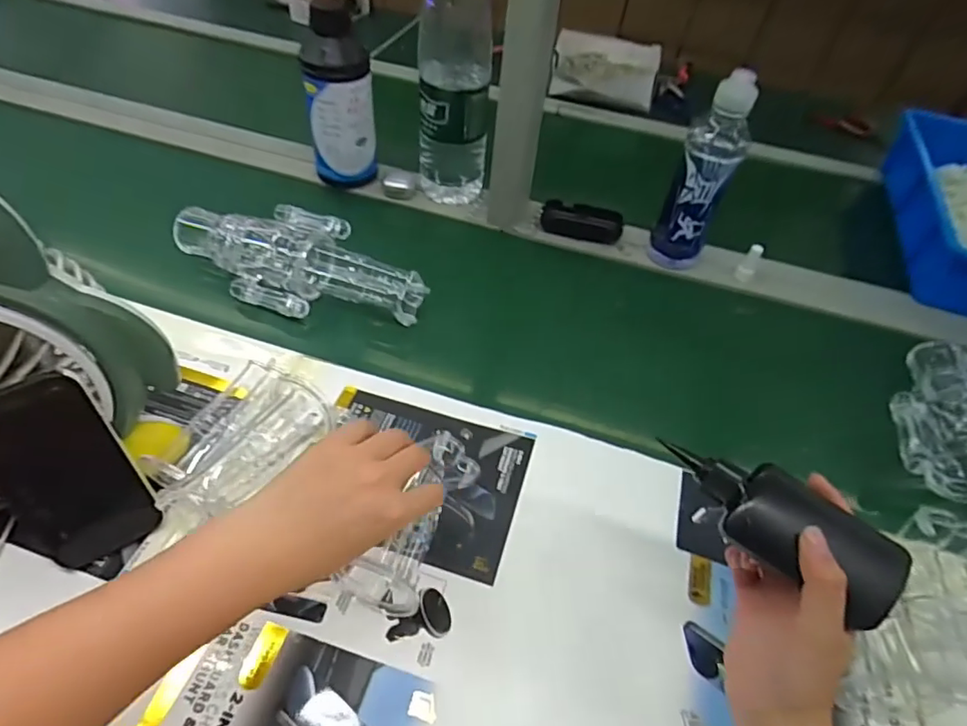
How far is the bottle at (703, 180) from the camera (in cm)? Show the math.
Edge pixels: (746, 68), (670, 269)
Actual size ≈ 26.1 cm
Apparent size = √((746 − 670)² + (269 − 68)²) = 215 px
Focal length ≈ 550 px
Distance = focal length × actual size ÷ apparent size = 550 × 26.1 ÷ 215 = 66.8 cm
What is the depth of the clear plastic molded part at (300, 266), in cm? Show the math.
Edge pixels: (173, 224), (428, 294)
Actual size ≈ 30.5 cm
Apparent size = √((428 − 173)² + (294 − 224)²) = 264 px
Distance = focal length × actual size ÷ apparent size = 550 × 30.5 ÷ 264 = 63.5 cm
